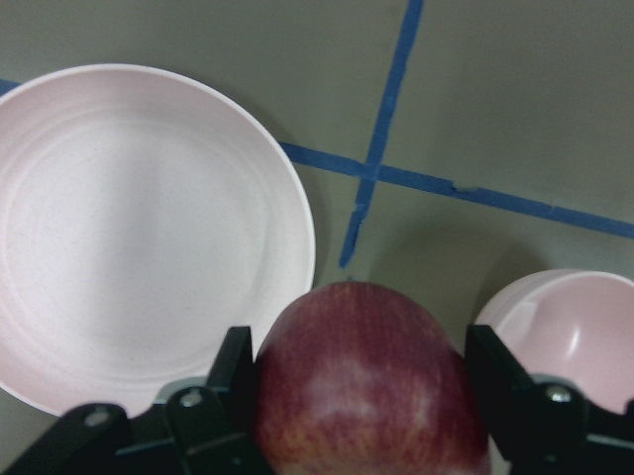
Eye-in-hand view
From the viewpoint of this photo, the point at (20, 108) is 9.1 inches away.
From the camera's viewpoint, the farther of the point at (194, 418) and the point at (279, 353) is the point at (279, 353).
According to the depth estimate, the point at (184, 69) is 10.2 inches from the camera.
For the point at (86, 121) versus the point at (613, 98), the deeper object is the point at (613, 98).
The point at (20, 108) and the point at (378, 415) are 9.0 inches apart.
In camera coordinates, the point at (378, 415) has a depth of 4.6 inches.
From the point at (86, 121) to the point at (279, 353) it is 7.3 inches.
